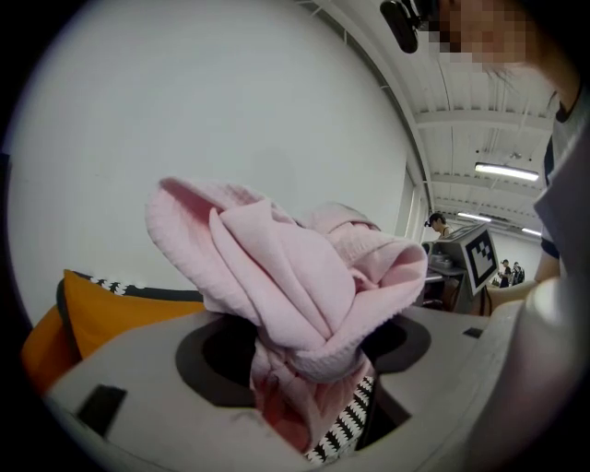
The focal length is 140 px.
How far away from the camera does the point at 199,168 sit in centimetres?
40.7

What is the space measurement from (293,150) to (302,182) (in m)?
0.163

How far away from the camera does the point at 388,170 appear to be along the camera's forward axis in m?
1.347

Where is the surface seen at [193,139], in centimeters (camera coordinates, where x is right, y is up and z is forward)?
(-37.8, 33.7, 36.5)

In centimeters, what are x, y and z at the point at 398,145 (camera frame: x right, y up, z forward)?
(139.3, 125.2, 150.7)

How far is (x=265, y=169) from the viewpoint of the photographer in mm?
560

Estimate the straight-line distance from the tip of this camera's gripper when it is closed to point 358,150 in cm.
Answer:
116.6

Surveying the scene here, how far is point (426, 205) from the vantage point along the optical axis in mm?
3756

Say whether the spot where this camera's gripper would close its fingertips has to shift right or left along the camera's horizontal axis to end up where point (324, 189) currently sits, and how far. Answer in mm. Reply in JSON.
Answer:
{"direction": "right", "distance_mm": 142}

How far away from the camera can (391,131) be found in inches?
51.33

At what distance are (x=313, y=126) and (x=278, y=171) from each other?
1.175ft

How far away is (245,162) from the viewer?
1.655 feet

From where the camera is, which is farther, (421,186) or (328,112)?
(421,186)

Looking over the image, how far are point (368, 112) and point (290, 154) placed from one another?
104.3cm

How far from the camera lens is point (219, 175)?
45.8cm

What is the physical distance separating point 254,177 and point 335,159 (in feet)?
1.755

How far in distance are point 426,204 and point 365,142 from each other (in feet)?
15.427

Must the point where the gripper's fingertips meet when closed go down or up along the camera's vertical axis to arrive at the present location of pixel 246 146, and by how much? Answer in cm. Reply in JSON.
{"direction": "up", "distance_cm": 41.1}

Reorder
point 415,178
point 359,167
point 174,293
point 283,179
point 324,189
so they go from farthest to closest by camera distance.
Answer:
point 415,178 → point 359,167 → point 324,189 → point 283,179 → point 174,293

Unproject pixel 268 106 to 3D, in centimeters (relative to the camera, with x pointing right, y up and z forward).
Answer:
(-14.0, 58.1, 49.2)

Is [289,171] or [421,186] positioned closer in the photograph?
[289,171]

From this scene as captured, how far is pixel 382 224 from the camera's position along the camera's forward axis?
1.426 metres

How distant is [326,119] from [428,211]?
5.487m

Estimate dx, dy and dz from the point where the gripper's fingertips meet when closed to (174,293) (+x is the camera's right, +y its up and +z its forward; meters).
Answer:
(-0.483, -0.174, 0.290)

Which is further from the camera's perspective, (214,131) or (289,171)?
(289,171)

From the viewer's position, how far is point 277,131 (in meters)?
0.548

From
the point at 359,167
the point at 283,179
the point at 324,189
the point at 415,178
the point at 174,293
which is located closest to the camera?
the point at 174,293
